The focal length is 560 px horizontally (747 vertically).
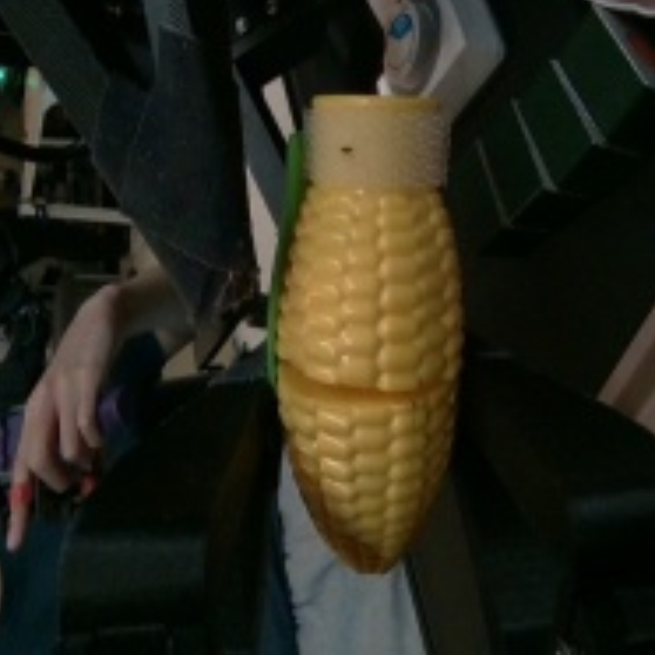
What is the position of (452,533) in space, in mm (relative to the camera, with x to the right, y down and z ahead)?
(71, 88, 320)

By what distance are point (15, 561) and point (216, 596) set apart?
64.4 centimetres

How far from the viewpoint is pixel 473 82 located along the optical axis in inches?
11.30

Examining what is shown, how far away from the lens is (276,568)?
664 mm

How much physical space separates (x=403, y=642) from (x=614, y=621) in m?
0.525

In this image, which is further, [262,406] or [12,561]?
[12,561]

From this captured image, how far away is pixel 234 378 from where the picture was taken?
11.4cm

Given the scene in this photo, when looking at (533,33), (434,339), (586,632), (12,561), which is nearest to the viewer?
(586,632)

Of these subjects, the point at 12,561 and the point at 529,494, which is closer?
the point at 529,494

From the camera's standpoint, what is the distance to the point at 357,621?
598 mm

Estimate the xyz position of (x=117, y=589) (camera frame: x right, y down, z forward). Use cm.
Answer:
(-2.7, 2.5, 7.2)

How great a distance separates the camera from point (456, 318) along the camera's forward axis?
9.8 cm

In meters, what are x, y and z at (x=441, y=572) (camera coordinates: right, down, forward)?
(0.067, 0.107, 0.328)

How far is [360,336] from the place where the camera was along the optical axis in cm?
8.9

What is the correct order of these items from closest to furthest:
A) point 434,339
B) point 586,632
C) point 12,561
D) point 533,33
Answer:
point 586,632 → point 434,339 → point 533,33 → point 12,561

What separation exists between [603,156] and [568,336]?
6.8 centimetres

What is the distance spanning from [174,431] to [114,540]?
0.079ft

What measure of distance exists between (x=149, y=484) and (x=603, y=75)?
193mm

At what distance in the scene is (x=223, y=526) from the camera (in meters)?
0.081

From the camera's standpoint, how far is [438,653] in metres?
0.329

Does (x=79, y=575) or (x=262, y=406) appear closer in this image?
(x=79, y=575)

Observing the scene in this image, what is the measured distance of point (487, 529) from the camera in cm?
11.4

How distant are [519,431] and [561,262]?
0.616ft
